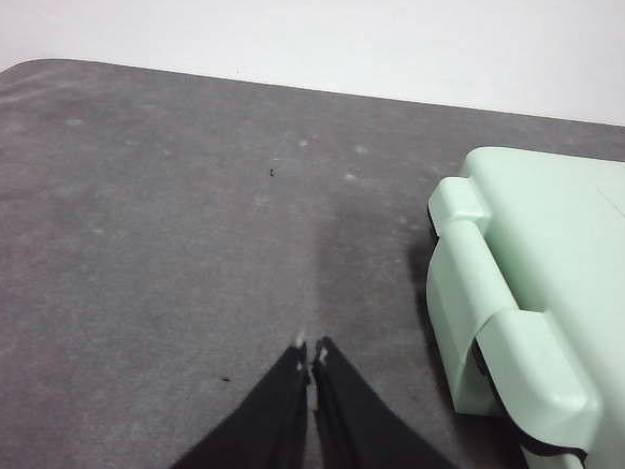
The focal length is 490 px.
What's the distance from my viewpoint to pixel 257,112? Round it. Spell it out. fifty-nine centimetres
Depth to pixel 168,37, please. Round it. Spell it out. sixty-six centimetres
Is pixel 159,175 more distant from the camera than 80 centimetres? no
